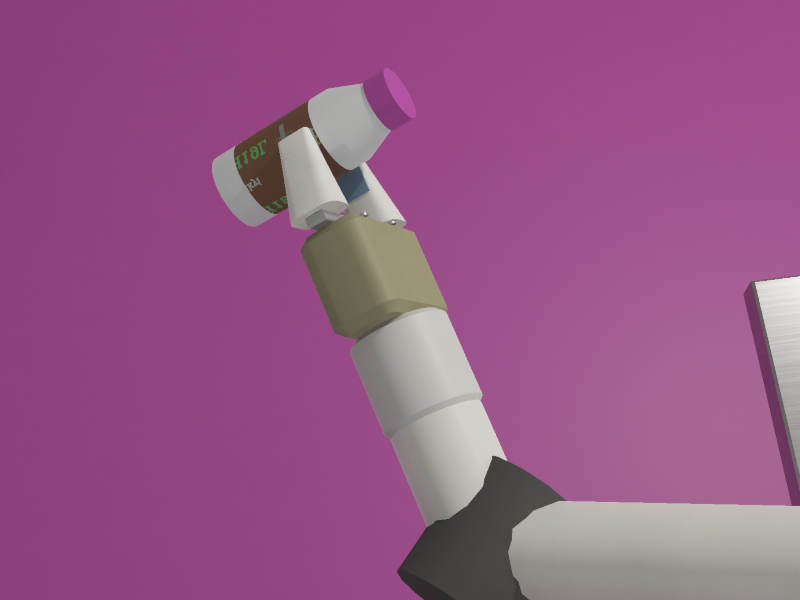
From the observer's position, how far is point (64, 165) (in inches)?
73.92

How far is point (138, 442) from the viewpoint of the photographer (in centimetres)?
175.3

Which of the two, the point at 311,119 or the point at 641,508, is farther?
the point at 311,119

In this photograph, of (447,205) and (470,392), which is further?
(447,205)

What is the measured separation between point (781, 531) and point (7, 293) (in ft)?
4.358

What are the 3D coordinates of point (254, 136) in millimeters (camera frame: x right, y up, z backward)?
(-77, 87, -804)

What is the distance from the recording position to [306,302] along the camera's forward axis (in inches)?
71.39

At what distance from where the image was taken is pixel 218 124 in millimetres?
1897

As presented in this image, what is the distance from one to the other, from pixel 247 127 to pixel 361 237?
1174 mm

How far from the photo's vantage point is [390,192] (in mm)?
1864

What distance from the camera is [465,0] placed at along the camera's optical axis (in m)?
1.959

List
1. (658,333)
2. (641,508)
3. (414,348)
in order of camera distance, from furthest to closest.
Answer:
1. (658,333)
2. (414,348)
3. (641,508)

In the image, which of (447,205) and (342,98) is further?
(447,205)

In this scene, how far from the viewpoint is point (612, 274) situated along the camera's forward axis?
182.5cm

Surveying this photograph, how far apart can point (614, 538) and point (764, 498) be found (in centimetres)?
109.1

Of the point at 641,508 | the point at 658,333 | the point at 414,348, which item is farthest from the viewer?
the point at 658,333

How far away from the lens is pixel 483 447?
73.9 cm

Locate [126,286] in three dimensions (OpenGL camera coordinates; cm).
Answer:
(-32.9, 1.6, -182.1)

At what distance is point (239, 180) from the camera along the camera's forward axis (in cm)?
79.8

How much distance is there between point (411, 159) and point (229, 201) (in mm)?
1089

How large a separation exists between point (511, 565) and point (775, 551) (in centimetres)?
12.6

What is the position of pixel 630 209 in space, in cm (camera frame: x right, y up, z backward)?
(28.3, 11.1, -185.5)

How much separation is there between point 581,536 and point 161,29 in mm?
1383
